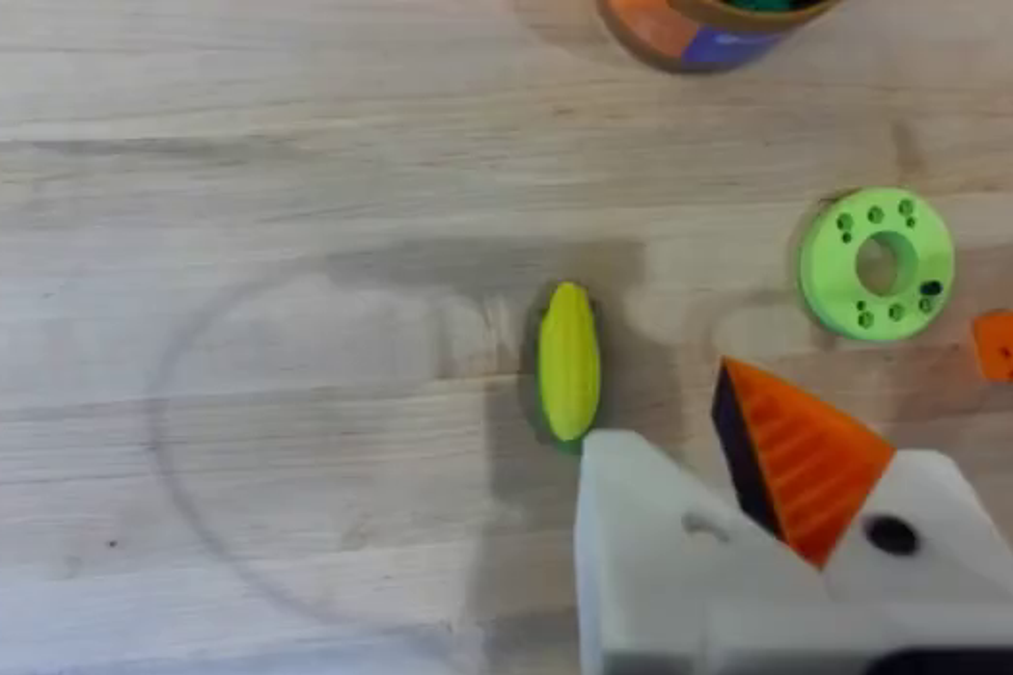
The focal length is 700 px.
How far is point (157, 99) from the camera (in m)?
0.369
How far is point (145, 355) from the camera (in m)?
0.372
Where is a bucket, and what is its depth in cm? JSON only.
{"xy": [687, 35], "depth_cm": 34.3}
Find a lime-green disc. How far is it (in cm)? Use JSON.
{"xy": [886, 215], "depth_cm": 40.2}
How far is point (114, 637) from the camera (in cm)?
37.5
